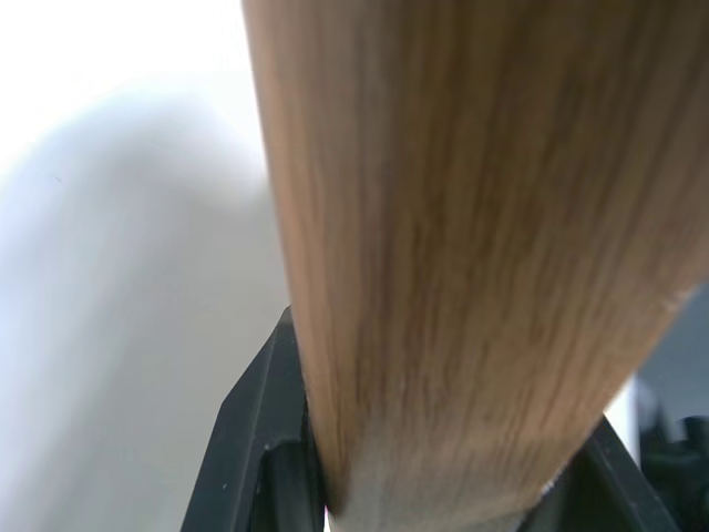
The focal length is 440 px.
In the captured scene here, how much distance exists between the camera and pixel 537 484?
2.42 inches

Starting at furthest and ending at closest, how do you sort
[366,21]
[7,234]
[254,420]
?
[7,234] → [254,420] → [366,21]

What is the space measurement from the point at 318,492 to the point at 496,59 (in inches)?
2.42

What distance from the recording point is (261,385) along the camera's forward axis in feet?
0.22

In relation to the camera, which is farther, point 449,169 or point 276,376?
point 276,376

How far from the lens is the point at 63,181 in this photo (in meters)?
0.16

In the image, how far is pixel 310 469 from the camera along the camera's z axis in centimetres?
6.2

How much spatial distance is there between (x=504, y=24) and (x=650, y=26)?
13 mm

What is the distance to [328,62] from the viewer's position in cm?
4.2

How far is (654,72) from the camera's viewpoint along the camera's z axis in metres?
0.04

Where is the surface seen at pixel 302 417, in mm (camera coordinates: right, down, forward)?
(-7, 21, 61)

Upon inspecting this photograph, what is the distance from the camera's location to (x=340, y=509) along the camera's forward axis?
0.218 ft

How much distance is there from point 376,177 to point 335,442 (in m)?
0.04

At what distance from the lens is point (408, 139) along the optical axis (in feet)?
0.14

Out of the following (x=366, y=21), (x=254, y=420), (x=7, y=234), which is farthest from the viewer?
(x=7, y=234)

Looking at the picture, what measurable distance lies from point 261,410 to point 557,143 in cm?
5.1

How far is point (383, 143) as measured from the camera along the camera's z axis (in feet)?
0.14

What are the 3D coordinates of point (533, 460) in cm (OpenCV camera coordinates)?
(2.4, 2.6, 5.8)

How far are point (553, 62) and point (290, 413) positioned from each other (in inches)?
2.08

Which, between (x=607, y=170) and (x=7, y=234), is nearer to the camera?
(x=607, y=170)

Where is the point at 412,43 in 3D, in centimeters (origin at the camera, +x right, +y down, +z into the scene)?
(0.5, -2.0, 3.9)
